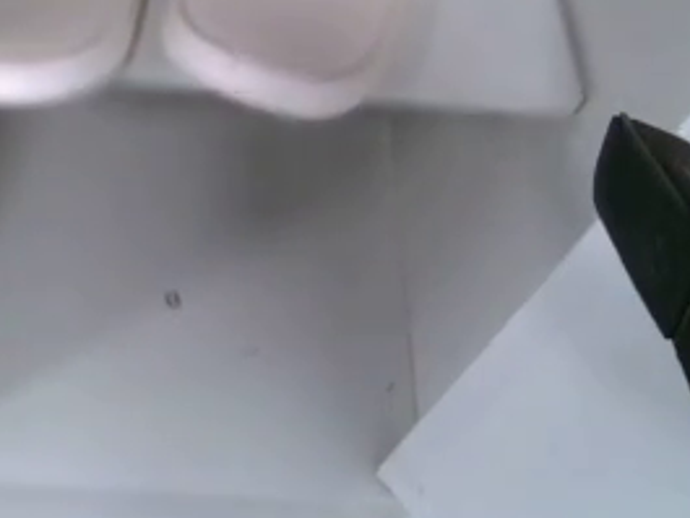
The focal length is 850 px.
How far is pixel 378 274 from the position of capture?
1.822 feet

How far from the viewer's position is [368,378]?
52.5cm

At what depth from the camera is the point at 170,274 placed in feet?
1.781

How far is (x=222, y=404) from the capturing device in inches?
20.07

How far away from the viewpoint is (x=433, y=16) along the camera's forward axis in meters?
0.331

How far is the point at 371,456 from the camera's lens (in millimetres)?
505

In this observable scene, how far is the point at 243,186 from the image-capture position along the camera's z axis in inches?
22.70

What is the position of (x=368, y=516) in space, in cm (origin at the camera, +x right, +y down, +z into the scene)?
(1.1, 14.3, 49.6)

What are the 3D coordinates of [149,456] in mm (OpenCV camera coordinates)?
(-113, 114, 492)

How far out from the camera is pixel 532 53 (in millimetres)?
317

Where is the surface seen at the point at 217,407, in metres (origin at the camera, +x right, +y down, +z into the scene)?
(-0.077, 0.087, 0.509)

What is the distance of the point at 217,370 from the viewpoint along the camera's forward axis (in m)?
0.518
